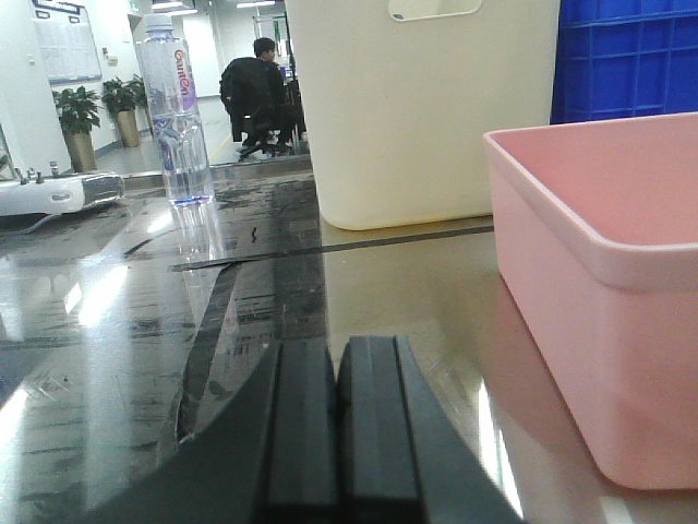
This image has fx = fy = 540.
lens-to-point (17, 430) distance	28.2 cm
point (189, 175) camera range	67.8 cm
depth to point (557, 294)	24.5 cm
